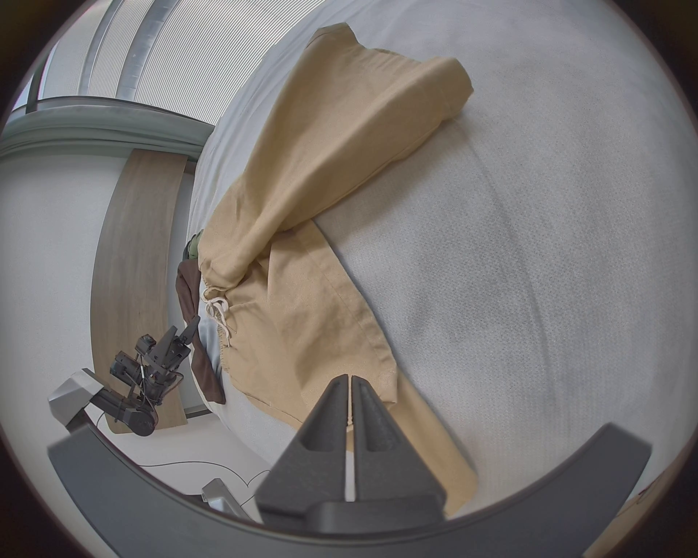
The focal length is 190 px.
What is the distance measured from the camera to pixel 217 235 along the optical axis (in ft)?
0.810

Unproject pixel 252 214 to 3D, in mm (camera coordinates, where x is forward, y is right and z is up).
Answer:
(199, -112, 76)

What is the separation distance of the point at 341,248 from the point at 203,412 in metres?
1.037

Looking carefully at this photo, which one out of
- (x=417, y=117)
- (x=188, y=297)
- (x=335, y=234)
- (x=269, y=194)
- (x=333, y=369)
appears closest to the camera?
(x=417, y=117)

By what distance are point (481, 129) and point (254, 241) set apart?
0.201 meters

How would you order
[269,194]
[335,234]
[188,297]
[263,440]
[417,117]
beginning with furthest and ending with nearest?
[188,297] → [263,440] → [269,194] → [335,234] → [417,117]

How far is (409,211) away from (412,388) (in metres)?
0.118

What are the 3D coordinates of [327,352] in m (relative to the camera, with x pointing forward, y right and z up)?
(0.140, -0.016, -0.057)

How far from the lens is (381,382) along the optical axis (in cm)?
11.6

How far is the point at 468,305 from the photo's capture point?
9.7cm

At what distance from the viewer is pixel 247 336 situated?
26.7 centimetres

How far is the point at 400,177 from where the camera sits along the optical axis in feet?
0.396

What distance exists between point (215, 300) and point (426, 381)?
1.175 feet

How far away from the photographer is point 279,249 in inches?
6.62

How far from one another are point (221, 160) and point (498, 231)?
0.643 m

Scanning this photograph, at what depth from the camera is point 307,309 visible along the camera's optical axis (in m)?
0.143

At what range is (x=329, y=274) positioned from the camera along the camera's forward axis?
0.483ft

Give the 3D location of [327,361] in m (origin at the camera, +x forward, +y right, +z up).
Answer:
(0.141, -0.016, -0.065)

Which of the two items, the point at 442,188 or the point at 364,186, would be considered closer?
the point at 442,188

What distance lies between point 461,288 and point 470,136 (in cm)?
9.7

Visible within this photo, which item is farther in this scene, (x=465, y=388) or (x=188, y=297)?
(x=188, y=297)

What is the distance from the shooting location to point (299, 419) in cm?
18.3

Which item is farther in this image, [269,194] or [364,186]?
[269,194]
